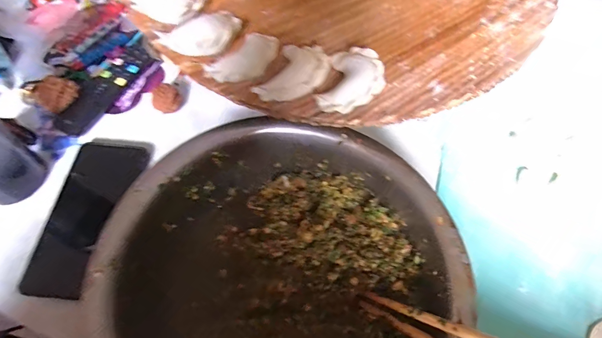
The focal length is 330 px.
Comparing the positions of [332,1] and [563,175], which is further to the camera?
[563,175]

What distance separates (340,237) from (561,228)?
0.855 ft

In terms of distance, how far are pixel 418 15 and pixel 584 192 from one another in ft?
0.955

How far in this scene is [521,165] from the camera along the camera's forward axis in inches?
15.78

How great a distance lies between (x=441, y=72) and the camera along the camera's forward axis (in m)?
0.276

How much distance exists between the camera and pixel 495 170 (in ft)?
1.316

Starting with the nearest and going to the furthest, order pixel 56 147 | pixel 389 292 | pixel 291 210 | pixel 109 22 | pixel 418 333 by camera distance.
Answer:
pixel 418 333, pixel 389 292, pixel 291 210, pixel 56 147, pixel 109 22

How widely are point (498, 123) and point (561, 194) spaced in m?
0.108

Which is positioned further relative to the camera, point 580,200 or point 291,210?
point 580,200

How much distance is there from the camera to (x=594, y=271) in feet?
1.154

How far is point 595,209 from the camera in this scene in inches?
14.87

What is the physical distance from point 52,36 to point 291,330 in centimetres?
47.3

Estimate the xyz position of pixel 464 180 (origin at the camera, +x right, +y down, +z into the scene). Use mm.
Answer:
(192, 14, 390)

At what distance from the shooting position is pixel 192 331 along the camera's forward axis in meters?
0.289

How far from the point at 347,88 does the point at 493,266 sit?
0.812 ft

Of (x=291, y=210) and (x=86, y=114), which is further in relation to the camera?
(x=86, y=114)

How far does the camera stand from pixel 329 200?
31.5cm

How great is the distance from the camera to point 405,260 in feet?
0.959

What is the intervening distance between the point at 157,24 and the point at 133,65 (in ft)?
0.526

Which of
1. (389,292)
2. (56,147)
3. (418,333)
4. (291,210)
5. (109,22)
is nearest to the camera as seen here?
(418,333)

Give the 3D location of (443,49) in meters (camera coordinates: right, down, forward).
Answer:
(0.123, -0.103, 0.286)

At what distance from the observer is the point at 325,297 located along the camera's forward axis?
0.293 meters

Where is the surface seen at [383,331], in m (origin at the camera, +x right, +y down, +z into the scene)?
(0.069, 0.136, 0.277)
